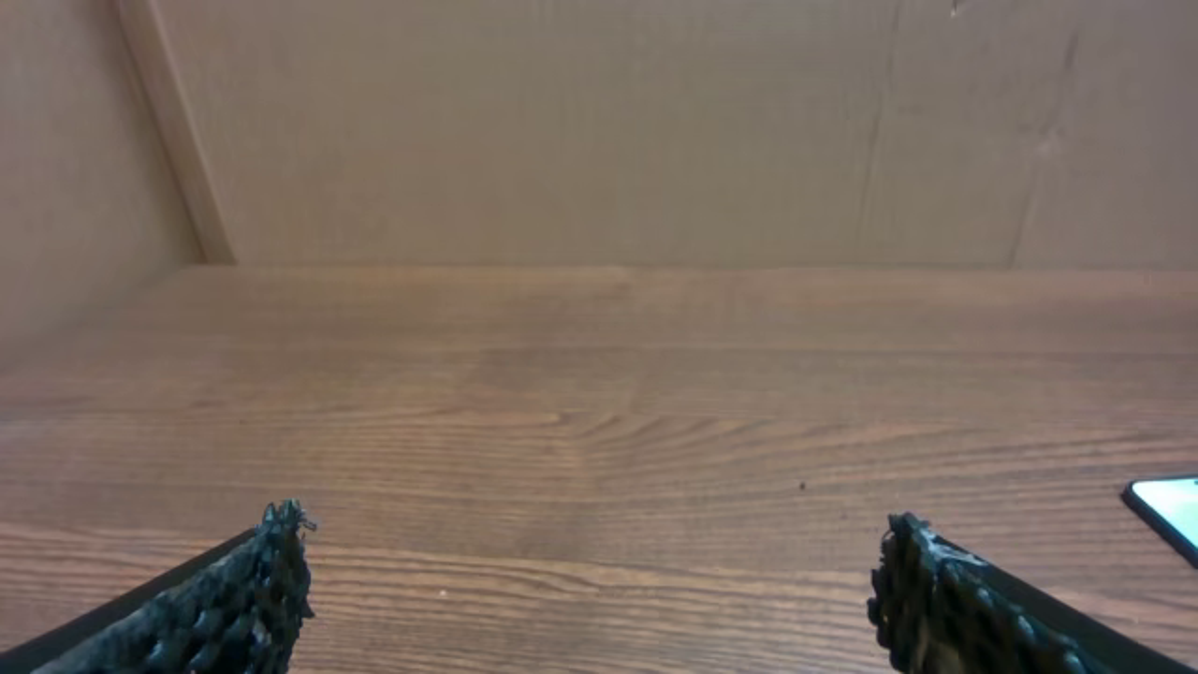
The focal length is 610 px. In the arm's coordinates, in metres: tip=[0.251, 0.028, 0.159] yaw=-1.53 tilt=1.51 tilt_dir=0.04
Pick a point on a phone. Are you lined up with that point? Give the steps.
Phone: at (1163, 498)
Going straight down, the gripper lands: below the image
Gap right in the image ≈ 0.288 m
Gap up in the image ≈ 0.165 m
Image right, in the arm's axes = (cos(yaw), sin(yaw)) = (cos(-1.53), sin(-1.53)) = (0.041, -0.999)
Image up, in the arm's axes = (-sin(yaw), cos(yaw)) = (0.999, 0.041)
Move = gap right · image right + gap up · image up = 0.288 · (0.041, -0.999) + 0.165 · (0.999, 0.041) = (0.177, -0.281) m
Goal = tip + move = (0.251, 0.028) + (0.177, -0.281) = (0.428, -0.253) m
Distance to move = √(0.177² + (-0.281)²) = 0.332 m
Lined up (within 0.02 m)? 0.332 ≥ 0.02, so no
